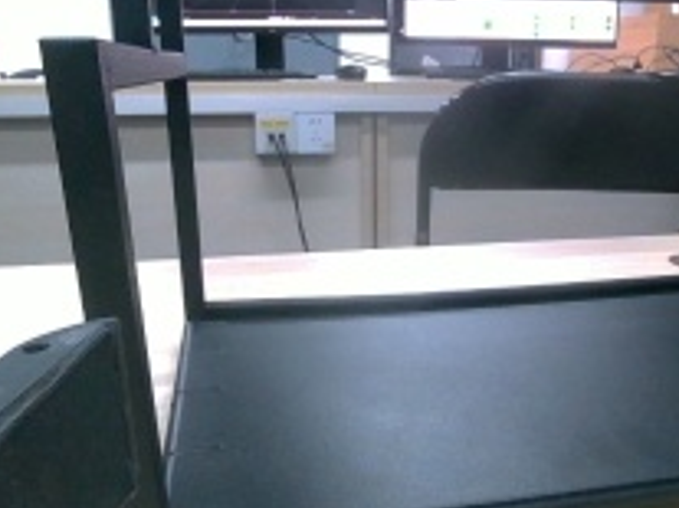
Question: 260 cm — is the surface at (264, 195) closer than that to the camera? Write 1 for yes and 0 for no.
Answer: 1

